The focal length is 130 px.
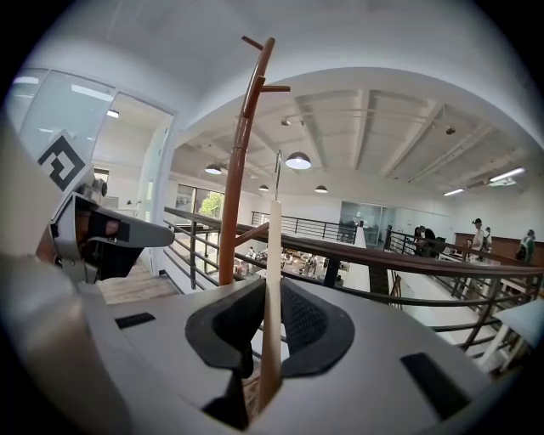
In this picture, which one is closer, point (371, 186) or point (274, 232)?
point (274, 232)

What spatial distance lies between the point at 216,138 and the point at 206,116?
9.892ft

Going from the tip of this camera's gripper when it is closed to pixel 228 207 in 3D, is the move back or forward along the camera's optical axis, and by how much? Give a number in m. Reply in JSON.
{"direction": "forward", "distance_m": 0.142}

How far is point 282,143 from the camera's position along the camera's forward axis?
4.14m

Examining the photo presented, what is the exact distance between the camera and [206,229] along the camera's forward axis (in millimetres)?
5663

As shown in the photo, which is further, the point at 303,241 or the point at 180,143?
the point at 180,143

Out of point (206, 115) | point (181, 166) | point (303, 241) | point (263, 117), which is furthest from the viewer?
point (181, 166)

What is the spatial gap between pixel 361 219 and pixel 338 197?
1390mm

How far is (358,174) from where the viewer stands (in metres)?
4.82

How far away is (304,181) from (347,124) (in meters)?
3.40

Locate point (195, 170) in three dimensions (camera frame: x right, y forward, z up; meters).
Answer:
(-3.117, 4.527, 1.854)

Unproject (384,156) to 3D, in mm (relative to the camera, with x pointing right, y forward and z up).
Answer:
(3970, 3512, 2149)

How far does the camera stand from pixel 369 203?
4.63m

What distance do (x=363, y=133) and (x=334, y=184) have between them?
2.62m

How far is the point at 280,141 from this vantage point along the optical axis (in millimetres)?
4050

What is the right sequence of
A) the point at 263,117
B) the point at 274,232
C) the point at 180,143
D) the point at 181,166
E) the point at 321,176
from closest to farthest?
the point at 274,232 → the point at 180,143 → the point at 263,117 → the point at 181,166 → the point at 321,176

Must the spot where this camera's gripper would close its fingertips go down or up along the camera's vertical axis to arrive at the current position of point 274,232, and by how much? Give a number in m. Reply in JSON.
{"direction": "up", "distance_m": 0.038}

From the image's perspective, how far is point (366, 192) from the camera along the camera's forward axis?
4.66m

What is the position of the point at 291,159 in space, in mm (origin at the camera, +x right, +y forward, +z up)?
(338, 2383, 1124)

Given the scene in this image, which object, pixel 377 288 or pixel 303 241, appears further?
pixel 377 288

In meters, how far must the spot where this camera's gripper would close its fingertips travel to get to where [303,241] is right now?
0.58

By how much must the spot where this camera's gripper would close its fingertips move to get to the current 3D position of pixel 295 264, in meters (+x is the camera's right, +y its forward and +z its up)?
(1.041, 5.807, -2.260)

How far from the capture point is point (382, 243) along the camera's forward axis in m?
4.36

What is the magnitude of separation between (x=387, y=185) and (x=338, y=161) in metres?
2.30

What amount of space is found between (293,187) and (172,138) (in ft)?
17.96

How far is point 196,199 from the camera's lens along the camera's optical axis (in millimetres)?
5358

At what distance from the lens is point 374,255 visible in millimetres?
495
